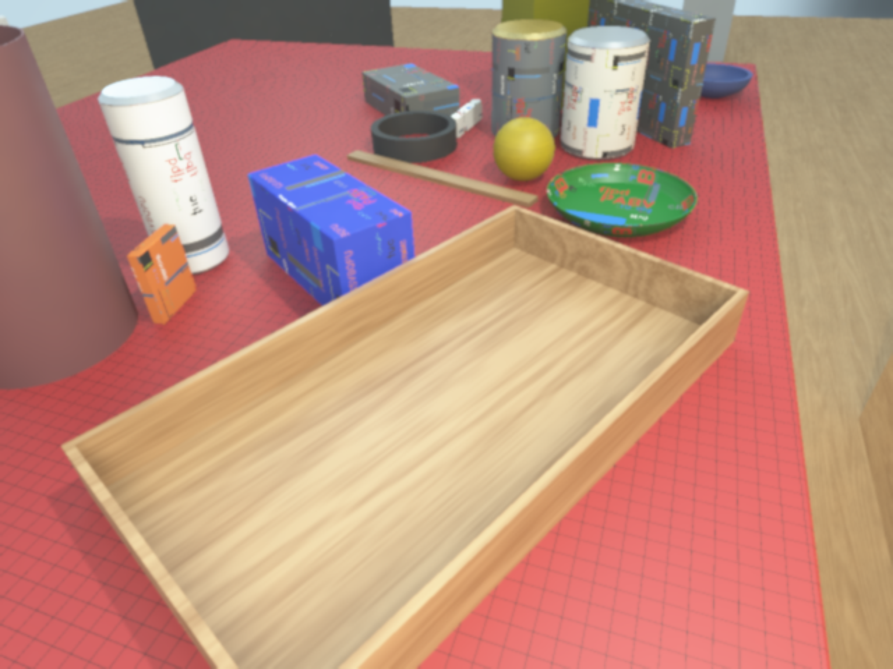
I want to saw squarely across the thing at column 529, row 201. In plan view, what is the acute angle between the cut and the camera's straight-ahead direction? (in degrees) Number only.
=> 36
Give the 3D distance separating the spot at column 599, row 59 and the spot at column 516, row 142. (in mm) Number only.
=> 111
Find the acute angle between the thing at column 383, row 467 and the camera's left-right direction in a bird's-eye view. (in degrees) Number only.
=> 46
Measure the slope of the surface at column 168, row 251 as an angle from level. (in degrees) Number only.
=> 90
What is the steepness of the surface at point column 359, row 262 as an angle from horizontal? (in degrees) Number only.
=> 90
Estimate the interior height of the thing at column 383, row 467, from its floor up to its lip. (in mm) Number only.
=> 33
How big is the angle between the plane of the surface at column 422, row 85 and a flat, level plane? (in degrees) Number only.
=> 1
